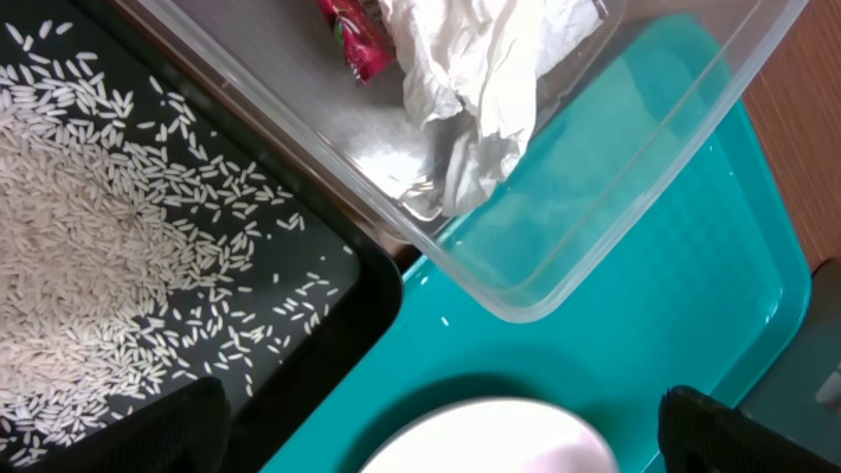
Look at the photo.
range to the red wrapper from gripper tips (centimeters) ... 13.1
